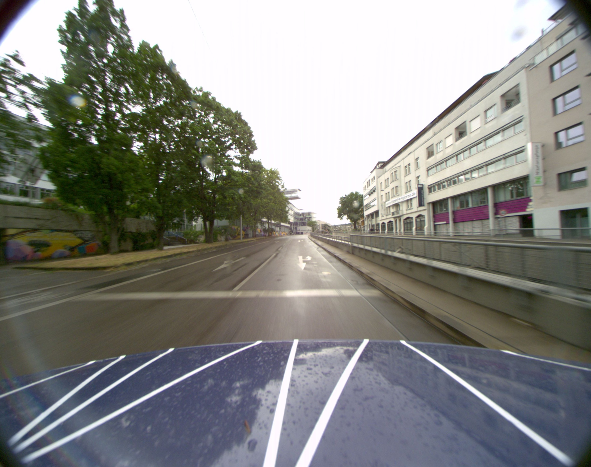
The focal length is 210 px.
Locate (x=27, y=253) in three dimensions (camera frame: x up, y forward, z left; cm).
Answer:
(-124, 1438, 1867)

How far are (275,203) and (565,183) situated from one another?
35.8 metres

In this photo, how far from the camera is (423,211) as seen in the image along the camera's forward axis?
3713 centimetres

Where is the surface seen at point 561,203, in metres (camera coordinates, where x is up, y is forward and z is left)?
(2.76, 17.88, -22.85)

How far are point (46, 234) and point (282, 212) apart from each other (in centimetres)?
3769

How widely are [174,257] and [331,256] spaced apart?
10.4 metres

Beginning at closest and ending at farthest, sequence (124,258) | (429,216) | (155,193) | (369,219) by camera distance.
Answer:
1. (124,258)
2. (155,193)
3. (429,216)
4. (369,219)

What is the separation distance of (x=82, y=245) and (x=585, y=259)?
30.9 m

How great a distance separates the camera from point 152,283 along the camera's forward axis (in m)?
7.27

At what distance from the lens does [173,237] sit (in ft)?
113

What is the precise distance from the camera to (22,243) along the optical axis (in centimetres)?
1418

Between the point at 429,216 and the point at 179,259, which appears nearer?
the point at 179,259

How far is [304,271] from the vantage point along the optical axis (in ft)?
28.9

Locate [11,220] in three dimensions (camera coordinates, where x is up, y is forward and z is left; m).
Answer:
(0.99, 13.76, 18.93)

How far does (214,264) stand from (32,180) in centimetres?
1799

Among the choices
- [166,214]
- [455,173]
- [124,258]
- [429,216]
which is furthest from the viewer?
[429,216]

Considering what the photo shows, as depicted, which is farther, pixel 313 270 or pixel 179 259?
pixel 179 259

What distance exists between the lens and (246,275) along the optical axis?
27.3 feet

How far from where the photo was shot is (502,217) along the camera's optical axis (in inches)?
937

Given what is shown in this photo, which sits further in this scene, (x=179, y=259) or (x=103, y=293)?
(x=179, y=259)

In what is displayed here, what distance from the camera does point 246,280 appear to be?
290 inches

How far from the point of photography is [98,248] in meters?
18.7

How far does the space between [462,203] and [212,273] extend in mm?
41716
